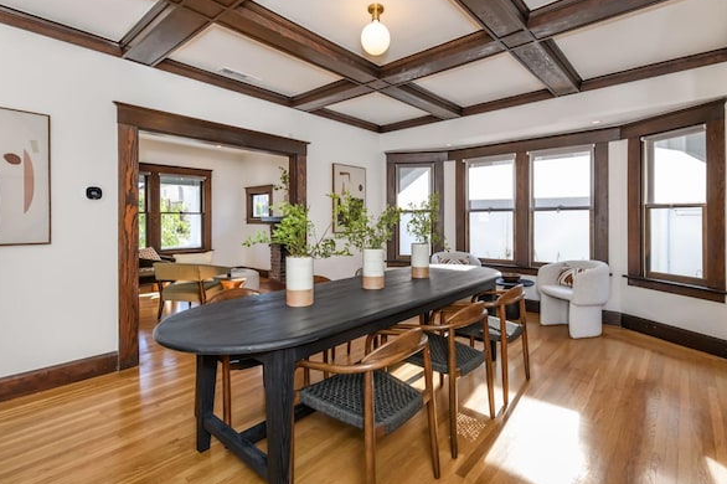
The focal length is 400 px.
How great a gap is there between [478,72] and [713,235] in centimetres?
265

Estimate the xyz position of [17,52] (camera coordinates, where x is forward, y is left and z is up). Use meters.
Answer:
(2.85, 2.44, 1.34)

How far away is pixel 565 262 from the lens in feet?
15.6

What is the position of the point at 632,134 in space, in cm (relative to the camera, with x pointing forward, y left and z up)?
(437, -299, 119)

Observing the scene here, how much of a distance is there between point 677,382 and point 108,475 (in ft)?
12.5

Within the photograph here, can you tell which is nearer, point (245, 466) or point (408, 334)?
point (408, 334)

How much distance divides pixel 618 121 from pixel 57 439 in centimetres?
551

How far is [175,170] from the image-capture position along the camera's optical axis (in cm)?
778

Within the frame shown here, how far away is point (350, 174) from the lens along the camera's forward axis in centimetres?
555

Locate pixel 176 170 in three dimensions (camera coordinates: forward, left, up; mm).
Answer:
(7803, 3639, 1389)

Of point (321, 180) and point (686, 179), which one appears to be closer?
point (686, 179)

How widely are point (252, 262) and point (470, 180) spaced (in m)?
5.41

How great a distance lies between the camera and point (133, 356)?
342 centimetres

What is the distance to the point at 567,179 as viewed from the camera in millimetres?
4960

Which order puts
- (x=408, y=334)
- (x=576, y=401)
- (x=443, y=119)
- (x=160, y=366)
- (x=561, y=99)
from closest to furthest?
(x=408, y=334) → (x=576, y=401) → (x=160, y=366) → (x=561, y=99) → (x=443, y=119)

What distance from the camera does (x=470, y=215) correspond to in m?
5.78

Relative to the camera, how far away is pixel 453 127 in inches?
211

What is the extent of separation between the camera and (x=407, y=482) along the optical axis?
6.21 ft

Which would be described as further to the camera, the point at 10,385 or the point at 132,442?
the point at 10,385

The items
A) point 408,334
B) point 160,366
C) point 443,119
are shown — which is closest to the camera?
point 408,334

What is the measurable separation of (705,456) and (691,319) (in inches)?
88.2

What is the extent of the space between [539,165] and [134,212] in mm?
4665

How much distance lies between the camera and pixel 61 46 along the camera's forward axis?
303 cm
